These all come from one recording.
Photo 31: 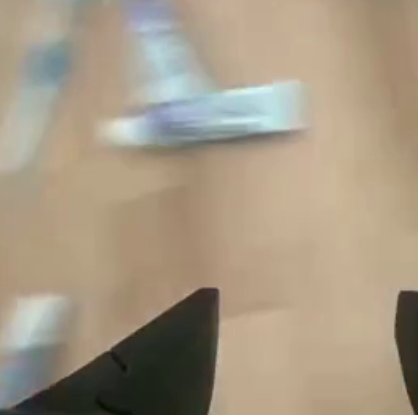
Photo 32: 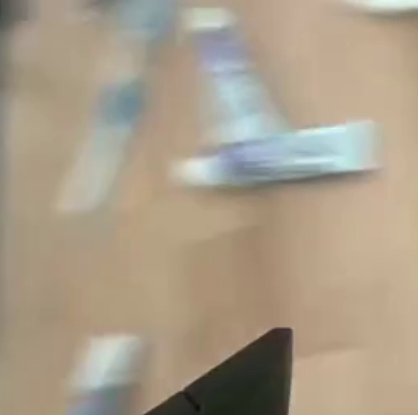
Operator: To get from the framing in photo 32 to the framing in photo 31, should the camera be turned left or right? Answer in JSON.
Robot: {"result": "right"}
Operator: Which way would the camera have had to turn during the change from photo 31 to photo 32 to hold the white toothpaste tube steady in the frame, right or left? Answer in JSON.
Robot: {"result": "right"}
